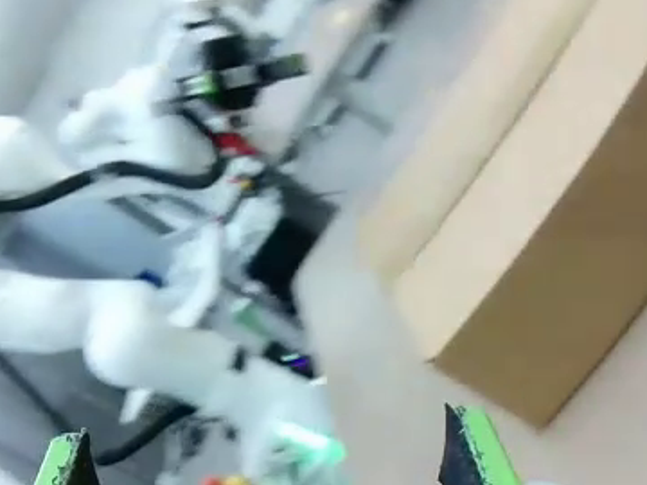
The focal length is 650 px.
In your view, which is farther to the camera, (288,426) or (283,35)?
(283,35)

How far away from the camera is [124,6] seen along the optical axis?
529.2cm

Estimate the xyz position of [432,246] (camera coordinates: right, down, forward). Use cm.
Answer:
(7.6, 0.3, 45.6)

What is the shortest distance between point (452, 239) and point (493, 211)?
4.1 centimetres

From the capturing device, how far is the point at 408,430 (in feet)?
1.817

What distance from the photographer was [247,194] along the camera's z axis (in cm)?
210.2

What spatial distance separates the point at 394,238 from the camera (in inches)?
20.69

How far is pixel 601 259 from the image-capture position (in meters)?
0.367

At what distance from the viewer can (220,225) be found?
7.662 ft

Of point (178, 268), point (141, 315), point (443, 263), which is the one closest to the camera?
point (443, 263)

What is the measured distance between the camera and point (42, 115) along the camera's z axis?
17.693 feet

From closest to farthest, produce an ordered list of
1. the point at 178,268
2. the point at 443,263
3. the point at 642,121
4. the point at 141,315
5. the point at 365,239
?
1. the point at 642,121
2. the point at 443,263
3. the point at 365,239
4. the point at 141,315
5. the point at 178,268

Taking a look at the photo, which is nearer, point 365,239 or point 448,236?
point 448,236

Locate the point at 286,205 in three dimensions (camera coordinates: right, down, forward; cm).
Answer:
(-11.4, -11.6, 205.1)

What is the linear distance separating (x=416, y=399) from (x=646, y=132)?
1.055 feet

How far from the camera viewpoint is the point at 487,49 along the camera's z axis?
553 millimetres

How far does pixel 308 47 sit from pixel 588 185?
207.7 cm

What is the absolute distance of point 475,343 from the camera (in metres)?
0.377

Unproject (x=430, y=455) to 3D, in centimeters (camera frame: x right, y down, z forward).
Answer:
(8.9, 17.0, 50.9)

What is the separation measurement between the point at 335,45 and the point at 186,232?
1087mm

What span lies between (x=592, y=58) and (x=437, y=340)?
7.99 inches

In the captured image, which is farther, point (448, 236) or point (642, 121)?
point (448, 236)

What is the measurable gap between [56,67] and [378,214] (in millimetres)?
5495
